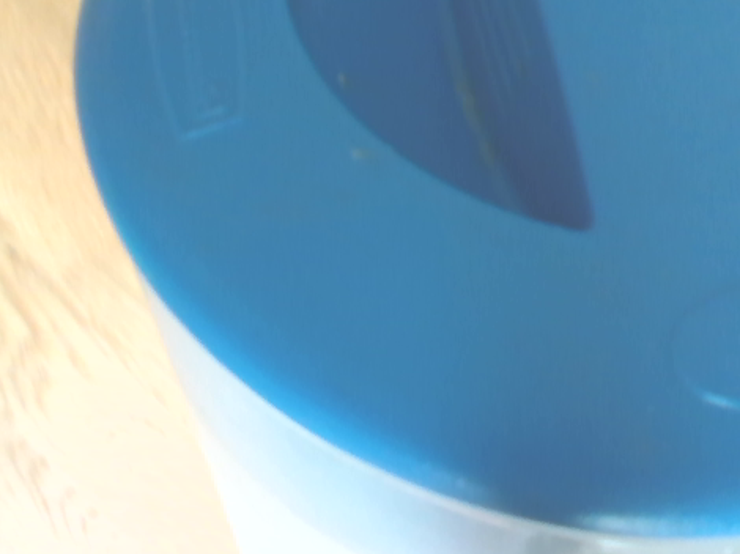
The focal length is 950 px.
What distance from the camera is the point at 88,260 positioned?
36.5cm

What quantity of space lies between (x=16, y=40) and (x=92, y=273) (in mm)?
89

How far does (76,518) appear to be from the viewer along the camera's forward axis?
40.3cm

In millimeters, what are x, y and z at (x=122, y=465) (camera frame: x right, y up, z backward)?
(-103, -78, -399)

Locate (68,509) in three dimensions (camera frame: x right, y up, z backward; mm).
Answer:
(-125, -96, -401)

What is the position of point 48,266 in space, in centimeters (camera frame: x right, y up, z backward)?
(-12.1, 0.4, -36.2)

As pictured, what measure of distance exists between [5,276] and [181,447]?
102 mm

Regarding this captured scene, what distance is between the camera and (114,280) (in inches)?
14.58

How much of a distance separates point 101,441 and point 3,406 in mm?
40

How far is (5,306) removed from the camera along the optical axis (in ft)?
1.194

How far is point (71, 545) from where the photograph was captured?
407 mm

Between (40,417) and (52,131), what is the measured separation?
11.6cm

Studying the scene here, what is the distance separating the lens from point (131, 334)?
380 mm

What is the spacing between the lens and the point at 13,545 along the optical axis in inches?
15.79

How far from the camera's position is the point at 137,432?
1.297ft

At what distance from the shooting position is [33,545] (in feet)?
1.323
